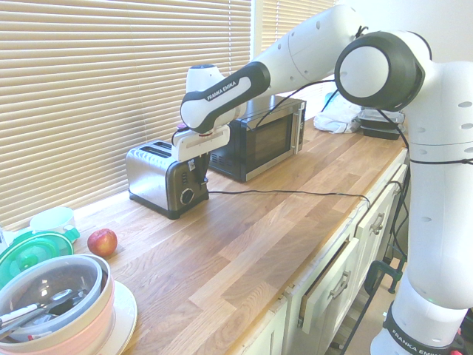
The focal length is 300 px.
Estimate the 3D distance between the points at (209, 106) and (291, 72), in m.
0.192
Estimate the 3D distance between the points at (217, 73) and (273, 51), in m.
0.235
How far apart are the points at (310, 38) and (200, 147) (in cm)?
46.2
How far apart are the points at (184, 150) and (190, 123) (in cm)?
15.9
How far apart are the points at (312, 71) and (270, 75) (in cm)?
7.9
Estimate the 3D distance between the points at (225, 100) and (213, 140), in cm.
28.9
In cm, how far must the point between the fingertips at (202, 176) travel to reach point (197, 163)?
6.0
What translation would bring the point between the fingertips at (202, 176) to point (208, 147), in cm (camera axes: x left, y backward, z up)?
-2.5, 6.6, 8.7
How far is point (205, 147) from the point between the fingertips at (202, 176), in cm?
11.5
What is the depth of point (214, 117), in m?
0.665
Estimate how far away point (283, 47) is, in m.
0.553
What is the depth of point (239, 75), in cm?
58.9
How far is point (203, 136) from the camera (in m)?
0.857
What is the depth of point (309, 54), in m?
0.520
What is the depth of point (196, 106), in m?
0.670
